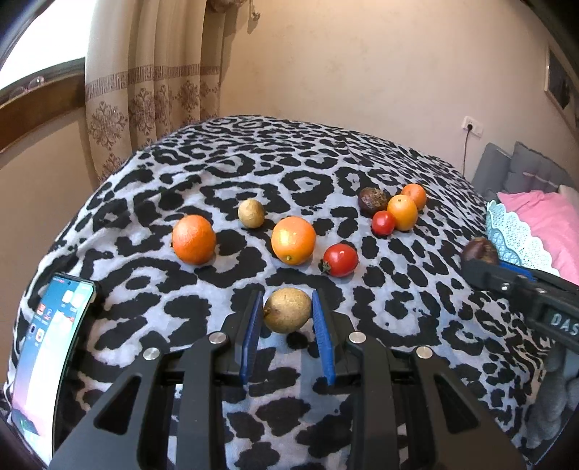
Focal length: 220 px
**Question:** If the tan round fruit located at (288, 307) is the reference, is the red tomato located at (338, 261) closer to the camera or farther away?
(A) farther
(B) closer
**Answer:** (A)

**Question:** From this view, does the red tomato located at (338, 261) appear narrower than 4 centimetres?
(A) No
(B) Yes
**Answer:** (B)

